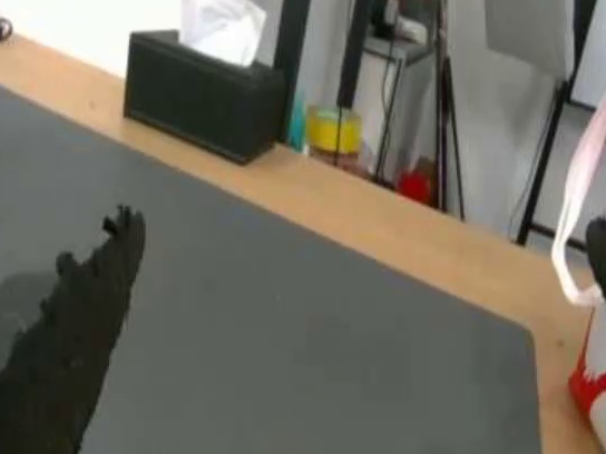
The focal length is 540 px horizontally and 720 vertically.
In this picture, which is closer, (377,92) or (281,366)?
(281,366)

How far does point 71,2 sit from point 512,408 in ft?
3.061

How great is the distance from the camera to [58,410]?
9.2cm

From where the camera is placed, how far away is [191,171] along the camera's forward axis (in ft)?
2.330

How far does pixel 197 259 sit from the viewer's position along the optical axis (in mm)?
524

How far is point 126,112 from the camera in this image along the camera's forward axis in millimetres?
829

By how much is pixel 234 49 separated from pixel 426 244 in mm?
360

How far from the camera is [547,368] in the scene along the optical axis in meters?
0.529

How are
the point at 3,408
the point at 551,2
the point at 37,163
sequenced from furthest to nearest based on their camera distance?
the point at 551,2 > the point at 37,163 > the point at 3,408

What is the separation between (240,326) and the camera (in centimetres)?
45.9

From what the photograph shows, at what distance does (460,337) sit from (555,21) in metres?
1.397

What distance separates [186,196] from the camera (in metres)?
0.622

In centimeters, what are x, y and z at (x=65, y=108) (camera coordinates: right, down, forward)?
(-34.1, -12.7, 79.0)

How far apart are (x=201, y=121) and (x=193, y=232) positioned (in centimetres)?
26.6

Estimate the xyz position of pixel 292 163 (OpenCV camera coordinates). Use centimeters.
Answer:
(-1.7, -7.1, 81.5)

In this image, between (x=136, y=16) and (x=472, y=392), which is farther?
(x=136, y=16)

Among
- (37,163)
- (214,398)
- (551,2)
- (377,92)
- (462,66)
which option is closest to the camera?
(214,398)

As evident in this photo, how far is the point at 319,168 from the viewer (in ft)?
2.653

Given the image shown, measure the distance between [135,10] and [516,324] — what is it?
750 millimetres

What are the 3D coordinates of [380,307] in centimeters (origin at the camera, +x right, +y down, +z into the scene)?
(7.6, 6.0, 53.5)

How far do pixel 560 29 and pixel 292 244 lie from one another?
4.569 ft

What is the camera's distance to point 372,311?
1.733 ft

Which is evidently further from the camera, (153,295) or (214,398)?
(153,295)
